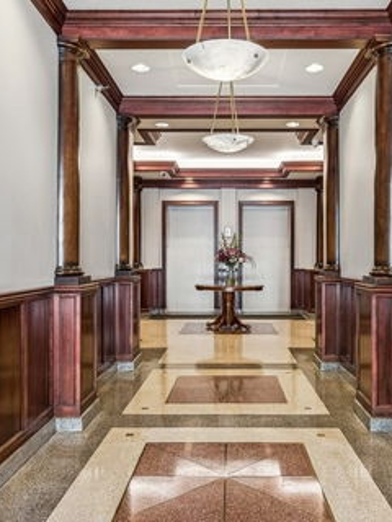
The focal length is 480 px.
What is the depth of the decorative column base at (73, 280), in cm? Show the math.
Edges: (54, 281), (91, 280)
Actual size ≈ 27.4 cm
Size in the image = √((91 − 54)² + (281 − 280)²) = 37 px
Distance from the camera = focal length × actual size / size in the image = 480 × 27.4 / 37 = 355.5 cm
